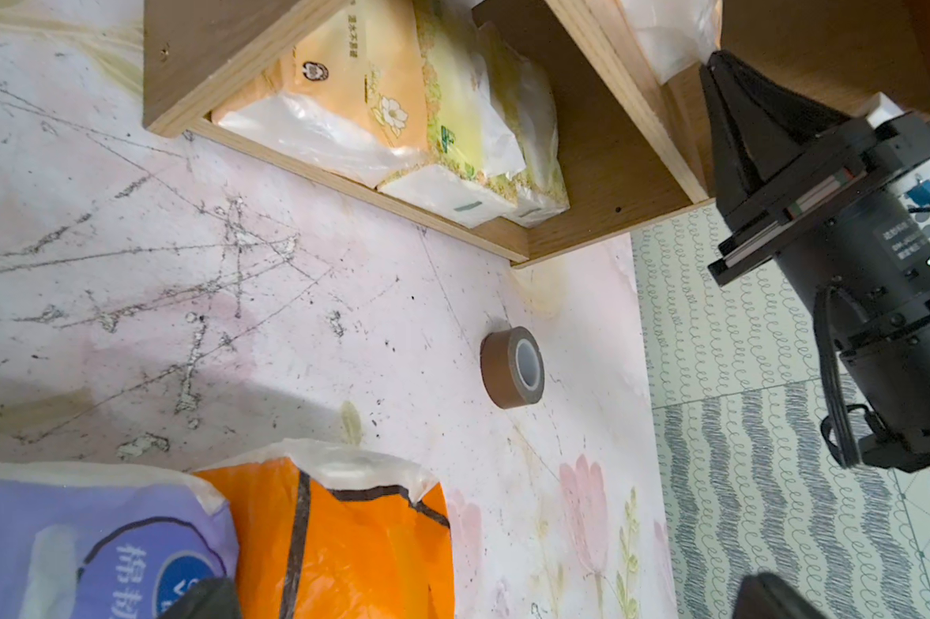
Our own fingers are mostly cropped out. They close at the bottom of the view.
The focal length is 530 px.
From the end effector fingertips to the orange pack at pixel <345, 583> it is nine centimetres.
